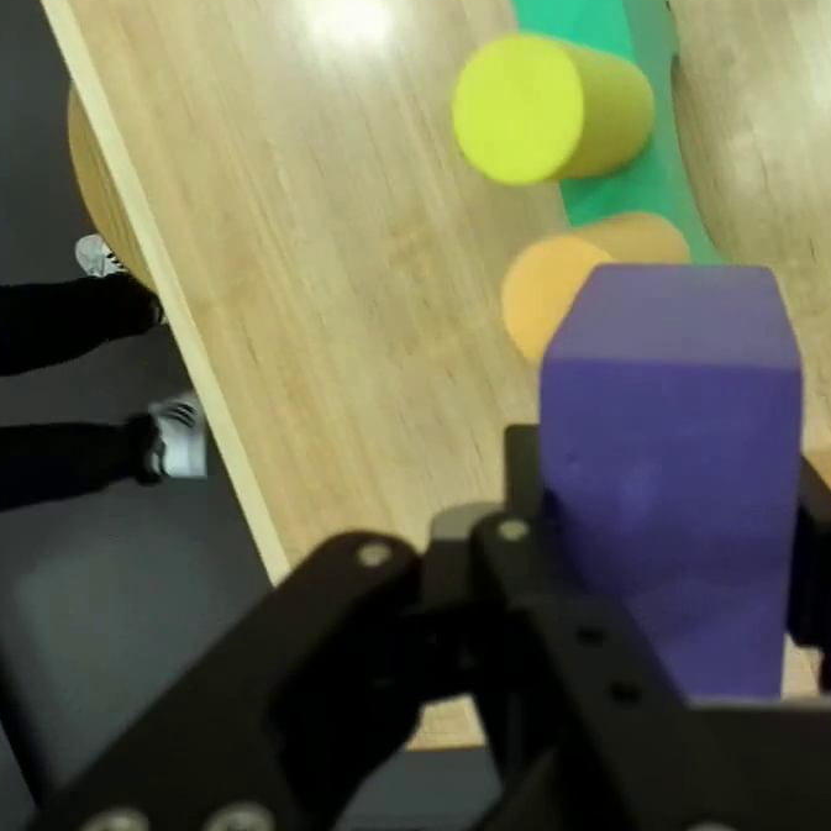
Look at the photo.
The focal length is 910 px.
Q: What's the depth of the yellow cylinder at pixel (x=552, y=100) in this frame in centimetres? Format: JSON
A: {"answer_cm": 23.5}
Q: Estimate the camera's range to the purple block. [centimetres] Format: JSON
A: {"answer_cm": 13.4}
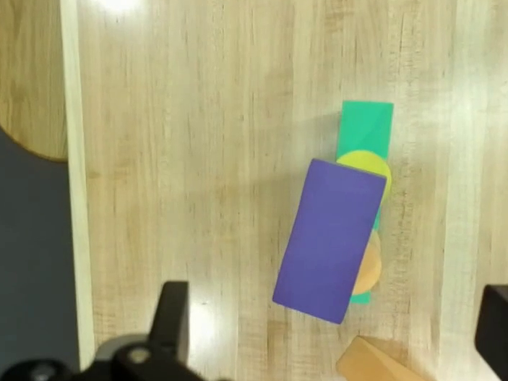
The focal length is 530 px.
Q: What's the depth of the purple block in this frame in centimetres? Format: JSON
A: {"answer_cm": 24.0}
